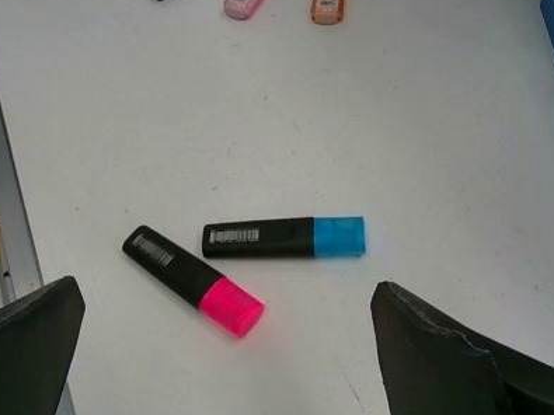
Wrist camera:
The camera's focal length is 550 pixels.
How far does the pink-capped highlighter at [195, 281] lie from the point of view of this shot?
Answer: I'd estimate 33.8 centimeters.
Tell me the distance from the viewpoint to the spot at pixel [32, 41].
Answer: Maybe 49.7 centimeters.
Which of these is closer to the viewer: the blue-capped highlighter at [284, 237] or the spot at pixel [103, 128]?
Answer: The blue-capped highlighter at [284, 237] is nearer.
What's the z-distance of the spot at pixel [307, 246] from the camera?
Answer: About 34.8 centimeters.
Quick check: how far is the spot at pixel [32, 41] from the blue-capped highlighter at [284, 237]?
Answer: About 32.0 centimeters, straight-line.
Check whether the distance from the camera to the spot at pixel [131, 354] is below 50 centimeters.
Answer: yes
